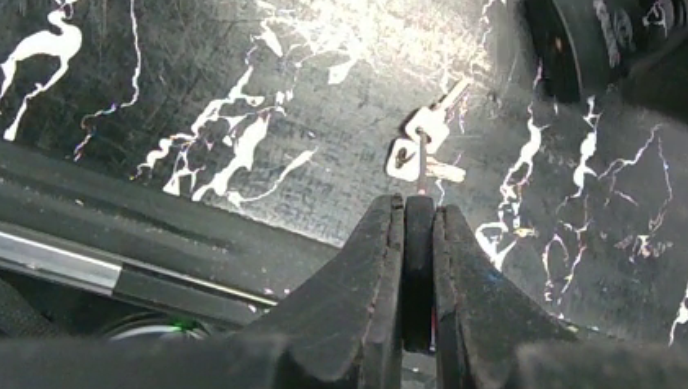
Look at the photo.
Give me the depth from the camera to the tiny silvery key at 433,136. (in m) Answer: Its depth is about 0.338 m.
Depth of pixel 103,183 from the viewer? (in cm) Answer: Pixel 103,183 sits about 31.1 cm away.
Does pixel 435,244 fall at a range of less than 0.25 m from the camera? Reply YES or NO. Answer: YES.
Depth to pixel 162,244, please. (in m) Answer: Roughly 0.322 m from the viewpoint.
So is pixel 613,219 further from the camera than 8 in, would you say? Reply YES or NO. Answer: YES.
